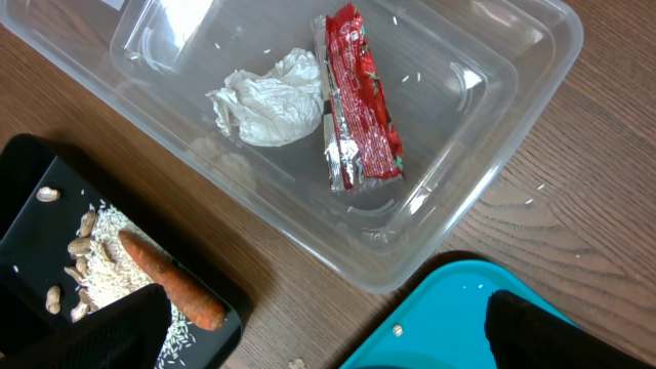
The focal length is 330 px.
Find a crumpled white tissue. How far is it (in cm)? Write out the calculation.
Location: (265, 97)
Opposite edges: (216, 124), (320, 85)
Size in the image = sqrt((320 - 216)^2 + (124 - 85)^2) = 111 px
Real size ≈ 8.6 cm
Depth = focal length * real size / size in the image = 330 * 8.6 / 111 = 25.6 cm
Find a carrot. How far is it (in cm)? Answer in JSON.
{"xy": [168, 276], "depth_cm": 29.8}
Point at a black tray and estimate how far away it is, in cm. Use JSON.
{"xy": [42, 205], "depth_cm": 33.1}
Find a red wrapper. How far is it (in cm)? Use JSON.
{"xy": [358, 97], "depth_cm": 23.8}
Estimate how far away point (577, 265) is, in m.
0.274
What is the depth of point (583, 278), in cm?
27.4
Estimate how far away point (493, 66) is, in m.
0.272
